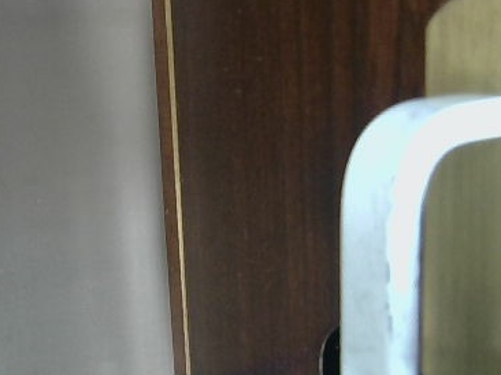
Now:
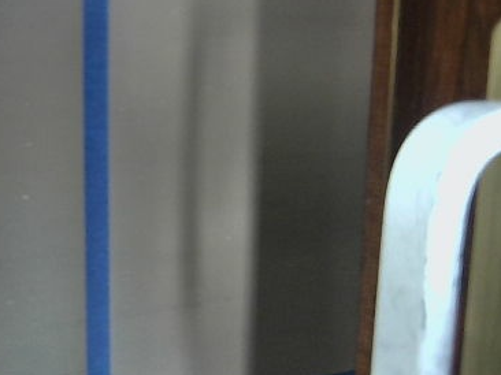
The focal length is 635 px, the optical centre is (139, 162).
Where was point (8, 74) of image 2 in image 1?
out of view
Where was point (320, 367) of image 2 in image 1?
out of view
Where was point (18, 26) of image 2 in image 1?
out of view
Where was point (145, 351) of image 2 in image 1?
out of view
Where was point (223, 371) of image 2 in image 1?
out of view
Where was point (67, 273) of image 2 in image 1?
out of view
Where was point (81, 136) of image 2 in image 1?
out of view
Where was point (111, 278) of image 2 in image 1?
out of view
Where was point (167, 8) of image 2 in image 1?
out of view
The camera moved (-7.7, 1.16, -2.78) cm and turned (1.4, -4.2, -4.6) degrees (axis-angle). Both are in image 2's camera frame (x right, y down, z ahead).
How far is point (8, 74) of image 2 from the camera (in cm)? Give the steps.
In image 1: out of view, so can't triangulate
Depth by eye: about 23.0 cm
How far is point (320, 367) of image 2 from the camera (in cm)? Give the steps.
In image 1: out of view, so can't triangulate
Depth by eye: about 30.2 cm
